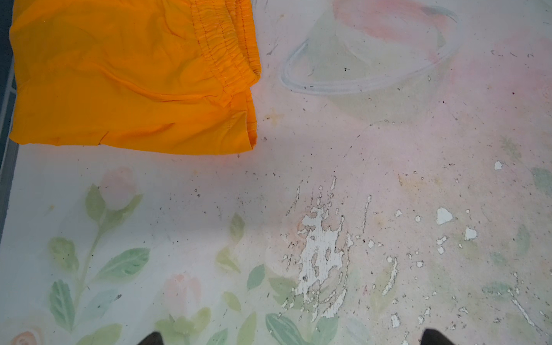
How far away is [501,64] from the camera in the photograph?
35.8cm

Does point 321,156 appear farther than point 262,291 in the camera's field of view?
Yes

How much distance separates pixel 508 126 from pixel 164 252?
1.471ft

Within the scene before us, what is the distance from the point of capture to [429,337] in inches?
3.18

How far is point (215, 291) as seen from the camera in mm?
266

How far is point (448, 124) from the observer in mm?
328

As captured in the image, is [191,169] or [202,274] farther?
[191,169]

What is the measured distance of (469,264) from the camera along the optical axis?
0.28m

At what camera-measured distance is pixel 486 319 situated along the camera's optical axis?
0.26 m

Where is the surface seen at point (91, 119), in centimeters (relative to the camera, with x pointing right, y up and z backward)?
(-18.7, 4.9, -28.3)

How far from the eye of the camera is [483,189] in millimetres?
304

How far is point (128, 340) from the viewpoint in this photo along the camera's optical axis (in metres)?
0.25

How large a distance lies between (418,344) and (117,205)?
1.145 ft

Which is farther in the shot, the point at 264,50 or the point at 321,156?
the point at 264,50

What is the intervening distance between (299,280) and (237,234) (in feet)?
0.27

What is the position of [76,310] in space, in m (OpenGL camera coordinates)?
(-0.195, -0.127, -0.260)

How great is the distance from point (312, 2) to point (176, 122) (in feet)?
0.81

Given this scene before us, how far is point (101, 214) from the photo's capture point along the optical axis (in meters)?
0.29

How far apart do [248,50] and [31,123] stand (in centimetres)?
23.4

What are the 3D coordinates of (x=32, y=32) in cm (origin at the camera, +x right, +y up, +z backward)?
(-25.0, 13.5, -29.7)

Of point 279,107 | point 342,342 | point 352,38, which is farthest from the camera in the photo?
point 352,38

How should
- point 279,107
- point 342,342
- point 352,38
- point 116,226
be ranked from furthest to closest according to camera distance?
point 352,38 > point 279,107 > point 116,226 > point 342,342

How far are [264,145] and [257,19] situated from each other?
17.1cm
